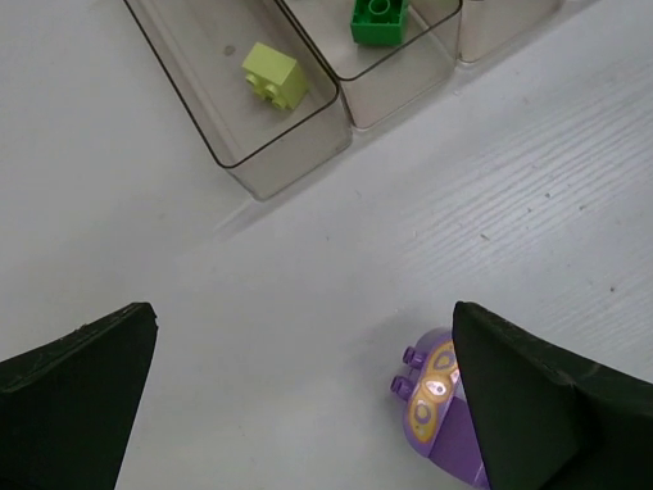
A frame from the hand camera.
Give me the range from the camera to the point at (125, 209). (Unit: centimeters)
34.3 cm or so.
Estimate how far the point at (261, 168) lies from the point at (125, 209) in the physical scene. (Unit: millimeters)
Best guess: 119 mm.
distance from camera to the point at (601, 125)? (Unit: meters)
Roughly 0.296 m.
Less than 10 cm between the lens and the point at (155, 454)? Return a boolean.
False
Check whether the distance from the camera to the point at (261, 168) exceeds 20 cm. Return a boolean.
True
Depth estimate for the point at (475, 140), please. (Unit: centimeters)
30.8 cm from the camera.
